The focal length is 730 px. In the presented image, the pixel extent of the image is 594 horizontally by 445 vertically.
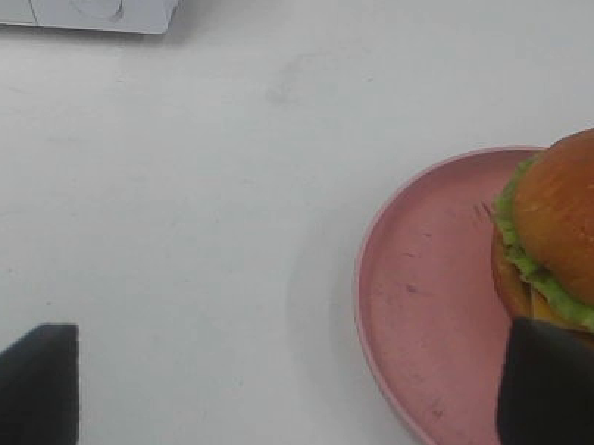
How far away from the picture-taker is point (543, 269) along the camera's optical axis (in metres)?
0.334

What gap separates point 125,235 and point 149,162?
57 millimetres

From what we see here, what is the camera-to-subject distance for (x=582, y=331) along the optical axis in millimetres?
334

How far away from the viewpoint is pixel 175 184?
0.452 meters

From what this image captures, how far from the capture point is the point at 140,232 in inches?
16.94

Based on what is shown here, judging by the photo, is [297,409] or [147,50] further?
[147,50]

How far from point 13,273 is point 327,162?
0.645 ft

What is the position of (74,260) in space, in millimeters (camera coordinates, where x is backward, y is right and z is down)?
(-418, -126, 22)

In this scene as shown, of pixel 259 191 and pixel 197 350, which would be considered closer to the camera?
pixel 197 350

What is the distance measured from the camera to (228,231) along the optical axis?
1.416ft

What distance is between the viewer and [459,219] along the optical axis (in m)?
0.425

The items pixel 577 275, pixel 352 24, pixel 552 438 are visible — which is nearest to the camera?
pixel 552 438

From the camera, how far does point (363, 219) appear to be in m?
0.438

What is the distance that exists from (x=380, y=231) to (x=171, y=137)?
0.160m

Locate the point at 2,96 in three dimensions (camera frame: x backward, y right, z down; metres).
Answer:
(-0.495, -0.200, -0.086)

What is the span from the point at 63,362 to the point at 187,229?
1.061 ft

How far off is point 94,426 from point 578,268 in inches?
9.31

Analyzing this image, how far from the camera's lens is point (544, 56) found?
0.530 meters

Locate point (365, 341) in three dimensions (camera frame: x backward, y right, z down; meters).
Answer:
(-0.356, 0.033, 0.057)

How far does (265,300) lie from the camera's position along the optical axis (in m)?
0.405

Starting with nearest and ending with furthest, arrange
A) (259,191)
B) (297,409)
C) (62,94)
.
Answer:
(297,409) < (259,191) < (62,94)

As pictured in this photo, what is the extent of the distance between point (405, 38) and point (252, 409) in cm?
30.2

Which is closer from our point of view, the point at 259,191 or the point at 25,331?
the point at 25,331
